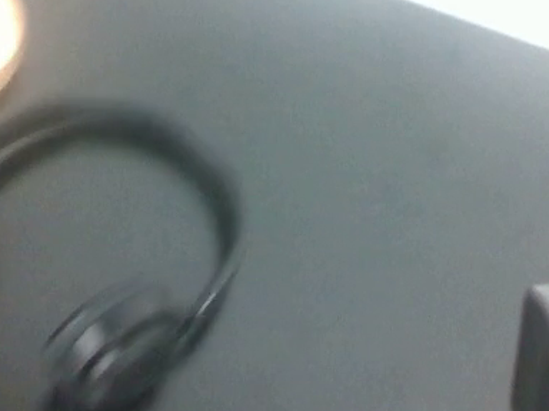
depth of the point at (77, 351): 47.9 cm
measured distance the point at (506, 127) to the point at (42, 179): 36.0 cm
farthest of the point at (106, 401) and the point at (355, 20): The point at (355, 20)
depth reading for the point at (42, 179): 55.3 cm
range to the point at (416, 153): 64.7 cm
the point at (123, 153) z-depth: 58.0 cm
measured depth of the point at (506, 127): 68.5 cm
